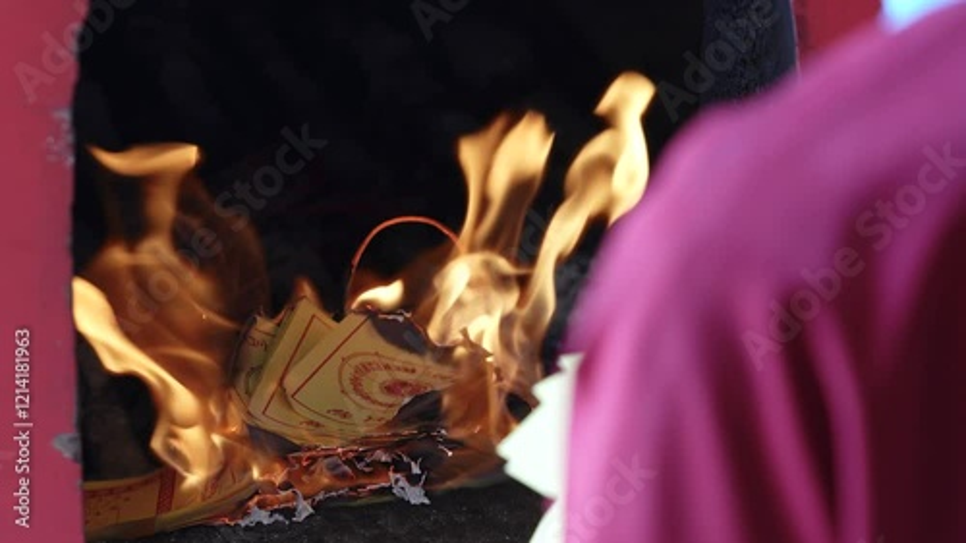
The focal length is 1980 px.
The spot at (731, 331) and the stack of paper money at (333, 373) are 0.97 meters apart.
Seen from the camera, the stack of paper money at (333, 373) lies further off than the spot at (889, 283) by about 0.94 meters.
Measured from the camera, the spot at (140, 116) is 1.72 meters away.
